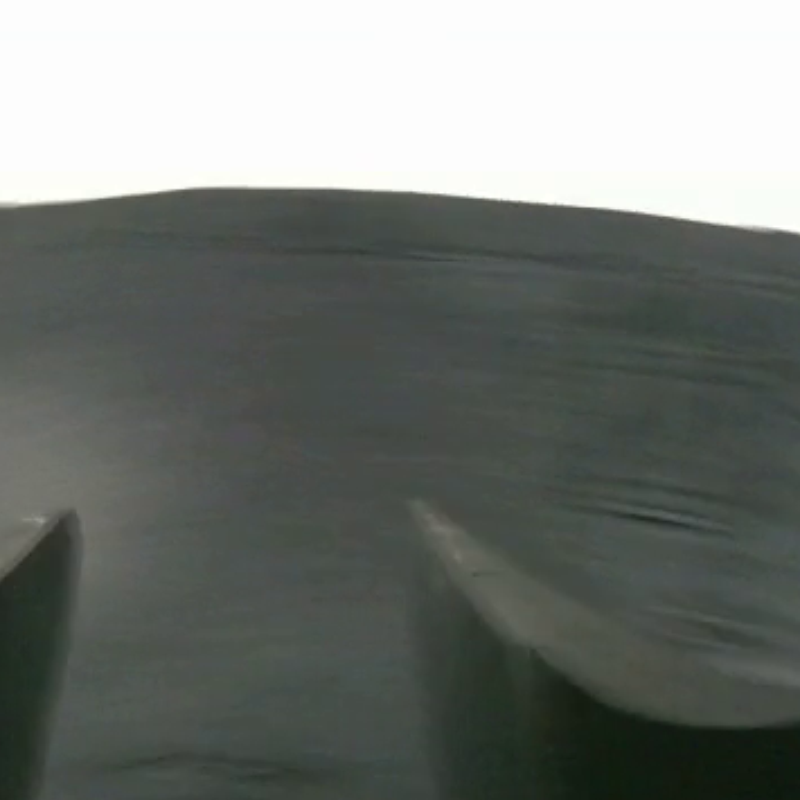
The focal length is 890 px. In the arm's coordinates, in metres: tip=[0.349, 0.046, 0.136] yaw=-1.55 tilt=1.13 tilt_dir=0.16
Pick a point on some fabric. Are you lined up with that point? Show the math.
Fabric: pixel (267, 361)
Where the gripper would land if lowered straight down: (364, 564)
Offset right in the image ≈ -0.028 m
Offset up in the image ≈ 0.062 m
Image right, in the arm's axes = (cos(yaw), sin(yaw)) = (cos(-1.55), sin(-1.55)) = (0.021, -1.000)
Image up, in the arm's axes = (-sin(yaw), cos(yaw)) = (1.000, 0.021)
Move = offset right * image right + offset up * image up = -0.028 * (0.021, -1.000) + 0.062 * (1.000, 0.021) = (0.061, 0.029) m
Goal = tip + move = (0.349, 0.046) + (0.061, 0.029) = (0.410, 0.075) m
Distance to move = sqrt(0.061^2 + 0.029^2) = 0.068 m
Lined up (within 0.02 m)? 0.068 >= 0.02, so no
